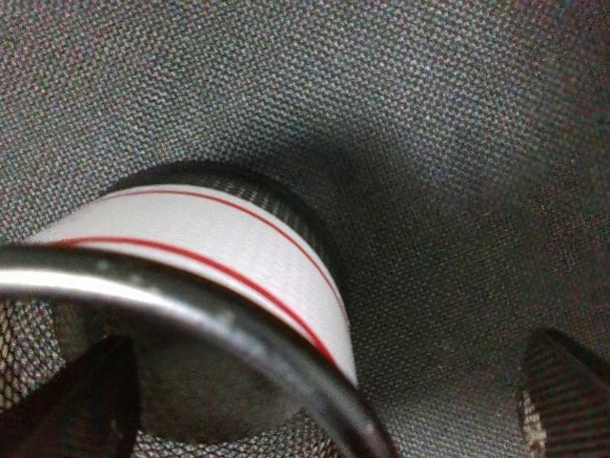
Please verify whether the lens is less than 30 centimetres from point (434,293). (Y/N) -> Y
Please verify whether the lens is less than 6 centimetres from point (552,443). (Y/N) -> N
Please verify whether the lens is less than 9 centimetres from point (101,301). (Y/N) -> Y
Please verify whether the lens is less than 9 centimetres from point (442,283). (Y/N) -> N
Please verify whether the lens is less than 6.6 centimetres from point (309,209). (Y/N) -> N
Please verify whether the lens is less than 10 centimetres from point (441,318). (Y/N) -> N
